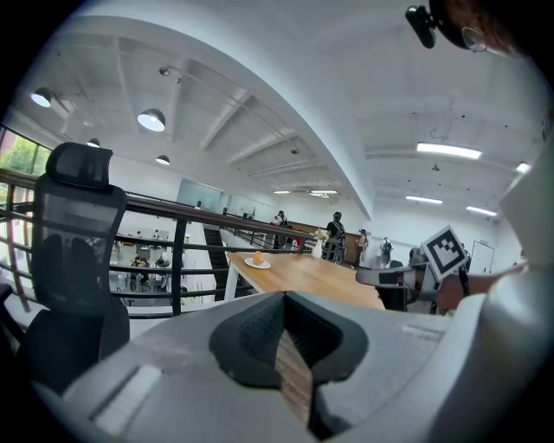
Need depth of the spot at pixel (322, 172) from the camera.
4.53 m

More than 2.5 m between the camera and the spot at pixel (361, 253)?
yes

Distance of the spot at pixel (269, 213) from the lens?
6.51 m

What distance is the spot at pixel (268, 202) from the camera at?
6.83 m

